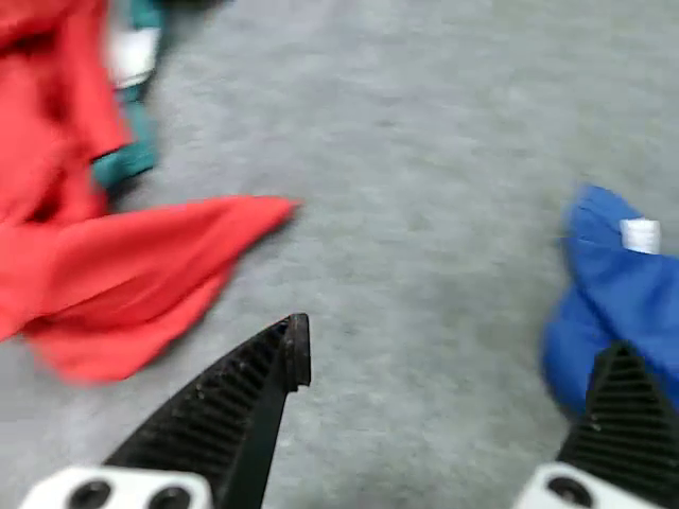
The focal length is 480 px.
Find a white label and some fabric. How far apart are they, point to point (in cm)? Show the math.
White label: at (640, 232), depth ≈ 25.3 cm
Fabric: at (100, 288), depth ≈ 21.8 cm
Difference in the image plane ≈ 26.7 cm
Depth difference = 25.3 - 21.8 = 3.5 cm
Total distance = √(difference in the image plane² + depth difference²) = √(26.7² + 3.5²) = 26.9 cm
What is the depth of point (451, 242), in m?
0.264
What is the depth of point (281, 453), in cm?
24.9
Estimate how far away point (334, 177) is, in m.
0.268
